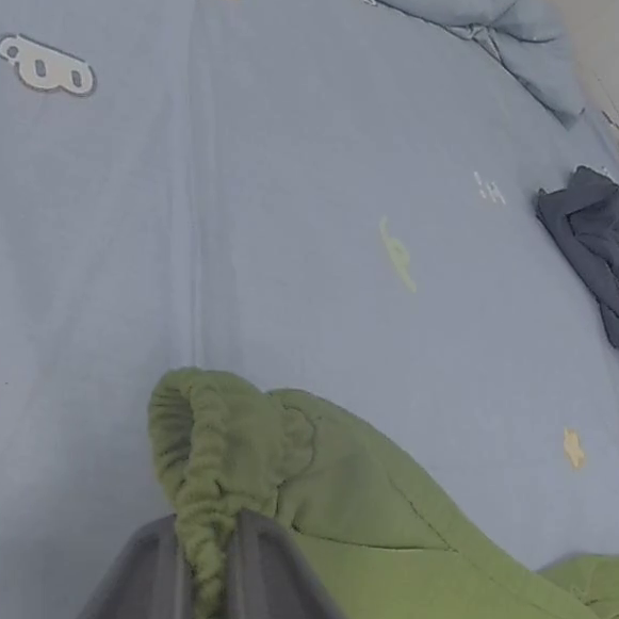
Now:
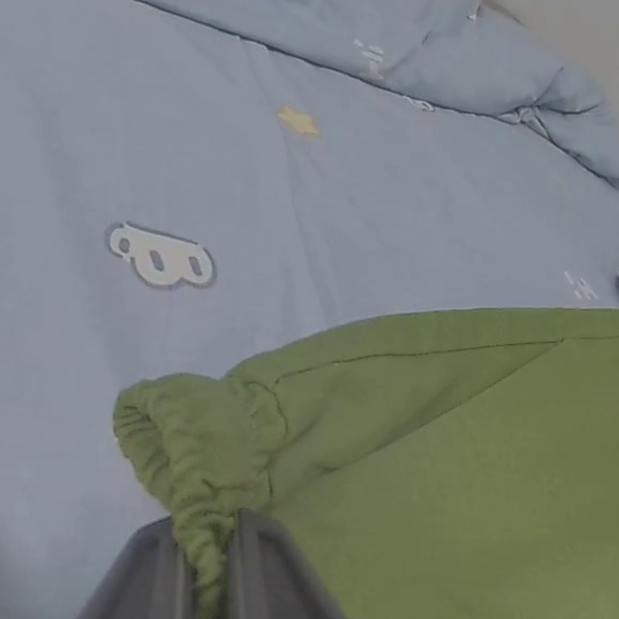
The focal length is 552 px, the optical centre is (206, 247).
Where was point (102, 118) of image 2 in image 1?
out of view
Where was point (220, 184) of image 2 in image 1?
[121, 19]
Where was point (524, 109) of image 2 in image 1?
[478, 27]
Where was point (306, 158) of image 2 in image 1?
[219, 14]
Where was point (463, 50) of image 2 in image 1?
out of view
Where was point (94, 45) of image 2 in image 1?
out of view
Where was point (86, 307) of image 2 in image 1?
out of view
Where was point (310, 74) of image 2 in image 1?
out of view
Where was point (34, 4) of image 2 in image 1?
out of view
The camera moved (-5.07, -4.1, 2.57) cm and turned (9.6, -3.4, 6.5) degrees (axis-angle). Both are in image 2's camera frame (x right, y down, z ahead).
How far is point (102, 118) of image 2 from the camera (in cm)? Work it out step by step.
Same point in image 1: out of view, so can't triangulate
Estimated depth ≈ 30.0 cm
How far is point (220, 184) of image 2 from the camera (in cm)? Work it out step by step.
Same point in image 1: (121, 19)
Lens distortion: too large to triangulate
Estimated depth ≈ 30.5 cm
